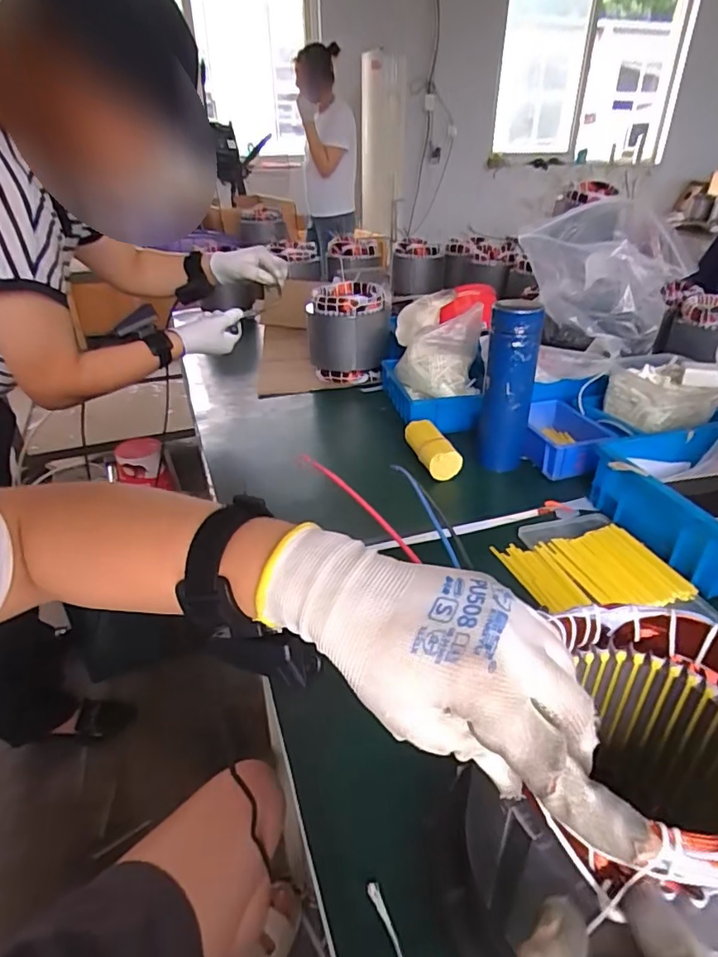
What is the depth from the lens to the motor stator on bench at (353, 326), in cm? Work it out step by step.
Edge pixels: (347, 280), (347, 384)
True size parallel to the image plane ~ 20.4 cm
Size in the image = 384 - 280 = 104 px
Focal length ~ 540 px
Depth = focal length * true size / size in the image = 540 * 20.4 / 104 = 105.9 cm
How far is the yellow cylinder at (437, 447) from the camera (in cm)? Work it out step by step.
Edge pixels: (411, 421), (454, 477)
True size parallel to the image plane ~ 9.9 cm
Size in the image = sqrt((454 - 411)**2 + (477 - 421)**2) = 71 px
Depth = focal length * true size / size in the image = 540 * 9.9 / 71 = 75.3 cm
